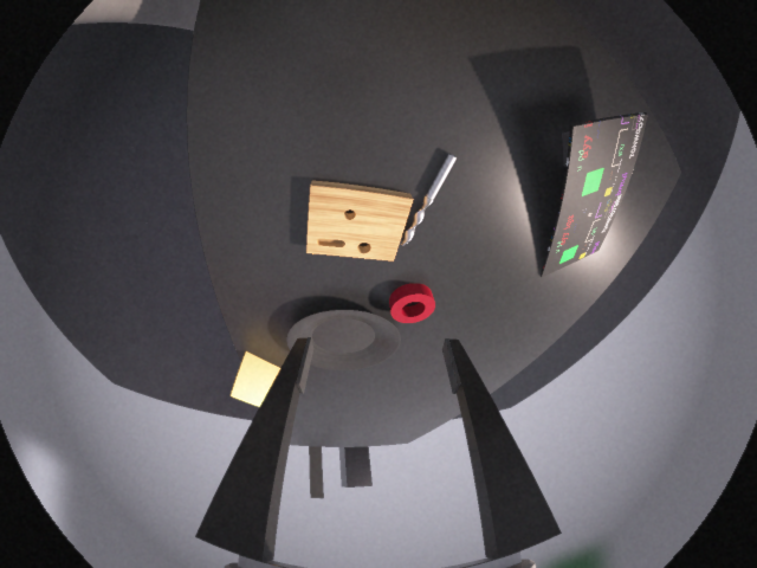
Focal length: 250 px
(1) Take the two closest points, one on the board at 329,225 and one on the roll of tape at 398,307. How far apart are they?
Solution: 5.3 cm
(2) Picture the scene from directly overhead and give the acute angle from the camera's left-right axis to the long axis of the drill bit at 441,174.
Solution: 68°
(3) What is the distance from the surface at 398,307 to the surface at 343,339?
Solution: 11.8 cm
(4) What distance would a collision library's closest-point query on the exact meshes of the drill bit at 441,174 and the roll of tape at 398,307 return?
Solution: 6.5 cm
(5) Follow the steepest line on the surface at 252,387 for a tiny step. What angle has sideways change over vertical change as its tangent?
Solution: 19°
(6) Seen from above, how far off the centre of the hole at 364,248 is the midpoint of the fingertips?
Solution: 2.5 cm
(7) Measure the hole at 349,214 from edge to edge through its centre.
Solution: 1.1 cm
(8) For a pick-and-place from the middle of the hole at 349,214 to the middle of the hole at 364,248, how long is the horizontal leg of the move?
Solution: 4.1 cm
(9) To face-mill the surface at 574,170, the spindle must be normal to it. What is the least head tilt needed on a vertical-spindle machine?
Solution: 11°
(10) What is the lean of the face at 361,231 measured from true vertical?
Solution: 90°
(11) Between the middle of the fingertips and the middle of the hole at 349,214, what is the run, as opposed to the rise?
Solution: 2.0 cm
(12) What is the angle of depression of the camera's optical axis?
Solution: 45°
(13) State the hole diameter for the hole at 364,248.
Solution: 1.4 cm
